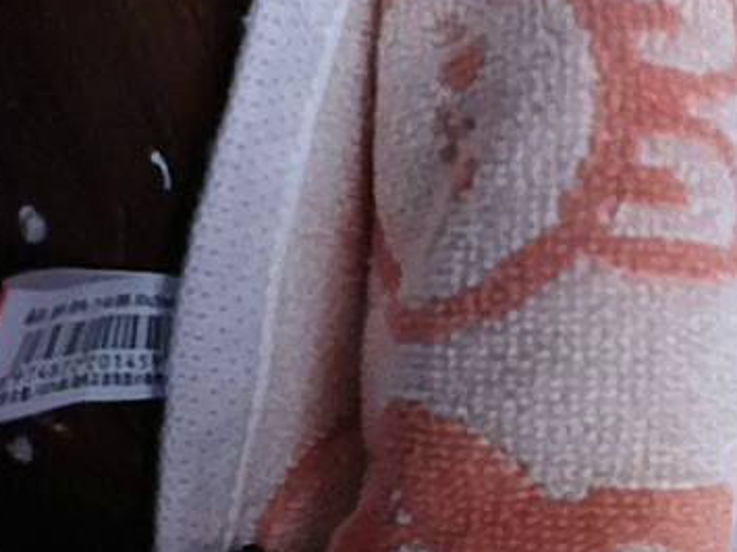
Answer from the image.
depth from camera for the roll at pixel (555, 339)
6.9 cm
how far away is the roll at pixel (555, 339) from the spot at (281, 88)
4.3 cm
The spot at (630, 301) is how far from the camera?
6.7 cm
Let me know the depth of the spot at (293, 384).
9.1 cm
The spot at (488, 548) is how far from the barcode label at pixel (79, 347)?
4.7 cm
